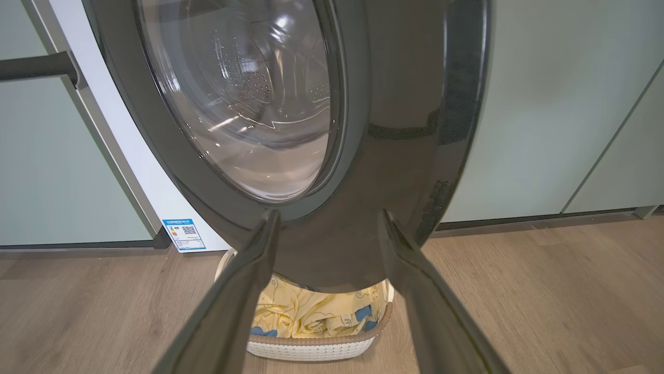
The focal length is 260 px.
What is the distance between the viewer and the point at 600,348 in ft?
1.584

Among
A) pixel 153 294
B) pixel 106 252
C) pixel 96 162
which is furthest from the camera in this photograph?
pixel 106 252

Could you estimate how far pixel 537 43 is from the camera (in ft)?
1.314

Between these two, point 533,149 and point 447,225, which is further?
point 447,225

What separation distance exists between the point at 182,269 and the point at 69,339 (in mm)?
258

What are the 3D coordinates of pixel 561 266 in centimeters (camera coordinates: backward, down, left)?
(-65.0, 22.4, -60.3)

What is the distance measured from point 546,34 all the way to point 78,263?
1170 mm

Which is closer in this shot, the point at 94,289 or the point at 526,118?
the point at 526,118

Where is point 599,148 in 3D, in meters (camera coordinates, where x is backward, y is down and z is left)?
(-0.555, -0.077, -0.612)

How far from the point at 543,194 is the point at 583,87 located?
28.1 cm

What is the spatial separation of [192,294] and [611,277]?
41.39 inches

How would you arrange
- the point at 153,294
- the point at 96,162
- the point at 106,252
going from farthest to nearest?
the point at 106,252
the point at 153,294
the point at 96,162

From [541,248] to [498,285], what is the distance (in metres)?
0.214

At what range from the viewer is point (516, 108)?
0.472 meters

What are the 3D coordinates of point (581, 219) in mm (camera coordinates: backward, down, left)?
(-780, 120, -793)

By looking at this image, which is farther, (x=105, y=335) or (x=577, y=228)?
(x=577, y=228)

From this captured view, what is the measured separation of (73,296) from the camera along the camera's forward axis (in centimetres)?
58.7

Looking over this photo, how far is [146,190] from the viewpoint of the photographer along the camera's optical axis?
1.703 feet

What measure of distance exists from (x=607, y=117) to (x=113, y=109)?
94.4 cm

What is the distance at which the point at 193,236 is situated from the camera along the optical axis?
61.3cm

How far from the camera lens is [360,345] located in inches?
15.88

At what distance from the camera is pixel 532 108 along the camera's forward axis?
18.67 inches

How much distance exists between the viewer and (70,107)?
400 millimetres
